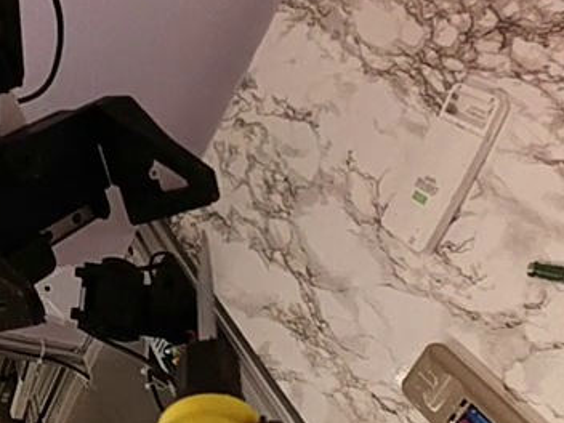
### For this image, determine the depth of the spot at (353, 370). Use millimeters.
467 mm from the camera.

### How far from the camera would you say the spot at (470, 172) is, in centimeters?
The spot at (470, 172) sits about 41.6 cm away.

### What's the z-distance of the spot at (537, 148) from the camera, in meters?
That's 0.387 m.

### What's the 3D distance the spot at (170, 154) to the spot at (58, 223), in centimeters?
About 7.6 cm.

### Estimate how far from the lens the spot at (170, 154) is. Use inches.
Around 9.3 in.

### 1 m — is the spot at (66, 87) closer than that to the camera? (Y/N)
Y

